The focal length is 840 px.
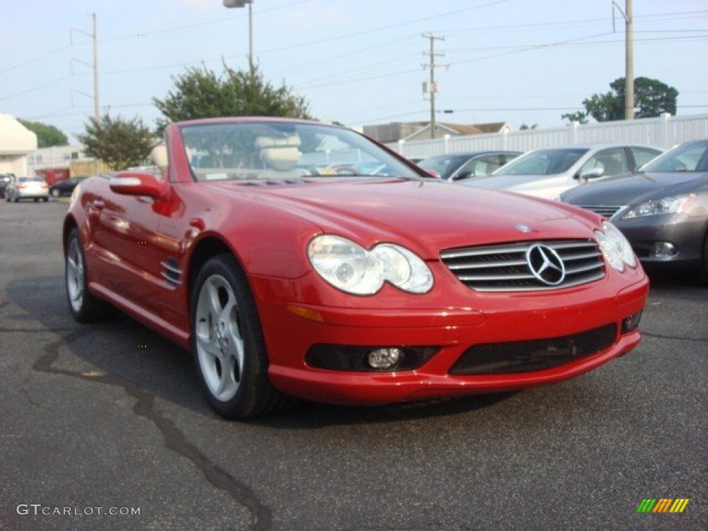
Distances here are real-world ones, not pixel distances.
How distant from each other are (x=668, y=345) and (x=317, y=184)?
88.4 inches

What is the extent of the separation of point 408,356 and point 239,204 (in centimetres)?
110

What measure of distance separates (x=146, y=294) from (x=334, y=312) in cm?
176

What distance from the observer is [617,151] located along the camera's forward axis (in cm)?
1109

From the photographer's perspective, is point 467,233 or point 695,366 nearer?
point 467,233

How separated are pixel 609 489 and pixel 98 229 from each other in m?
3.64

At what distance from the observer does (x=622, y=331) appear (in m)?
3.68

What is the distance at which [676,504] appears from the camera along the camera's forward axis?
8.93 feet

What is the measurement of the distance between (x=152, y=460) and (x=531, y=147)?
67.3ft

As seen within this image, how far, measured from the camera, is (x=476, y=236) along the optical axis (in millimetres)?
3338

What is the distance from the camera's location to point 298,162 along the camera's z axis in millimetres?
4805

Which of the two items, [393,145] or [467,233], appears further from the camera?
[393,145]

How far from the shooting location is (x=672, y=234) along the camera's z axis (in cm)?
666

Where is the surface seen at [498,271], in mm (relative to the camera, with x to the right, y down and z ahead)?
(566, 23, 3287)

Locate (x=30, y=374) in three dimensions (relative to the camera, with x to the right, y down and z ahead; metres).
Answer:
(-1.75, 0.59, 4.54)

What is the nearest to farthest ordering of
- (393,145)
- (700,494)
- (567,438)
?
(700,494) → (567,438) → (393,145)

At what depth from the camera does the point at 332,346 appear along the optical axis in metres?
3.13

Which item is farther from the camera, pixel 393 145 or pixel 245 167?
pixel 393 145

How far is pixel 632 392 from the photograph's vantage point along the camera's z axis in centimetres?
394

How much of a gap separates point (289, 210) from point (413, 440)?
1.07 meters

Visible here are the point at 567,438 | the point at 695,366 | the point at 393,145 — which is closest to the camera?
the point at 567,438

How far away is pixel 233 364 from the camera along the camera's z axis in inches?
144

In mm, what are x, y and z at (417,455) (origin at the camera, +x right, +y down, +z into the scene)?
(241, 718, 3172)
